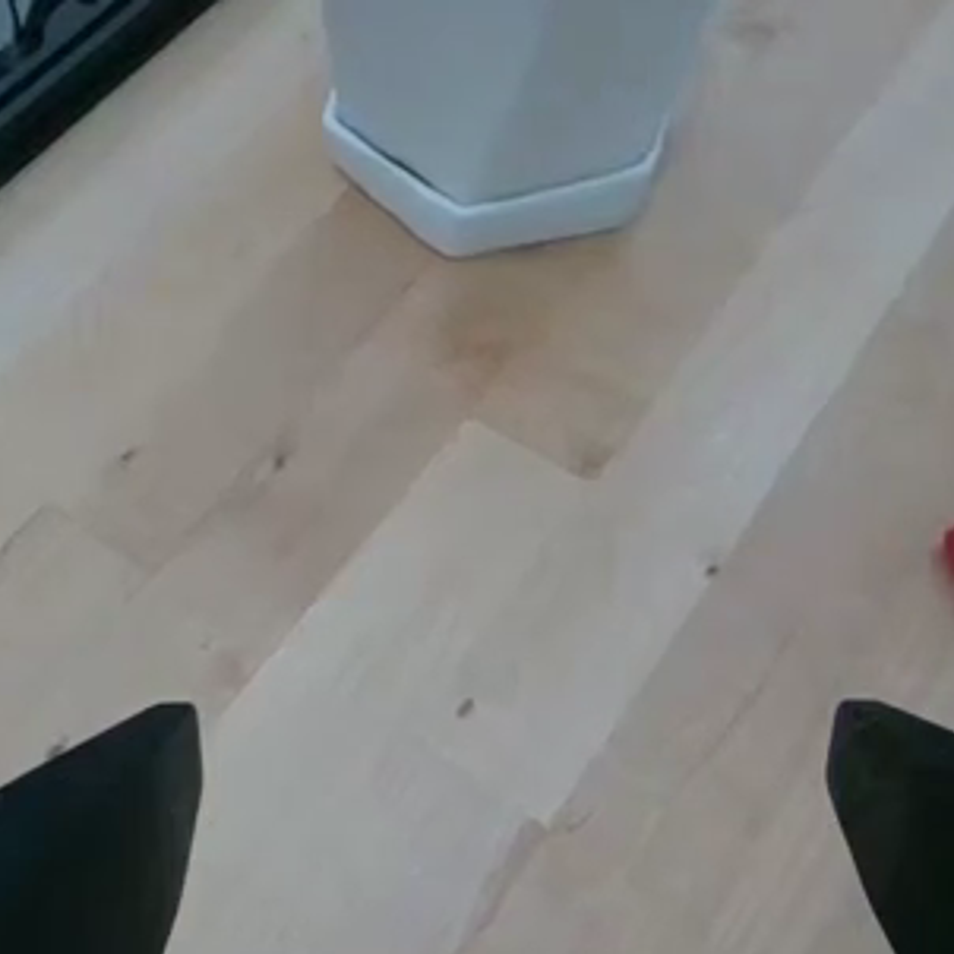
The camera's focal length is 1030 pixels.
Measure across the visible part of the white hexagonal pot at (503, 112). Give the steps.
True span ≈ 12.0 cm
Opposite edges: (323, 127), (668, 127)
Span in the image = 668 − 323 = 345 px
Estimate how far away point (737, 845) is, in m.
0.27
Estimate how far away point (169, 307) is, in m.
0.36
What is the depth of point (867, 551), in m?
0.31
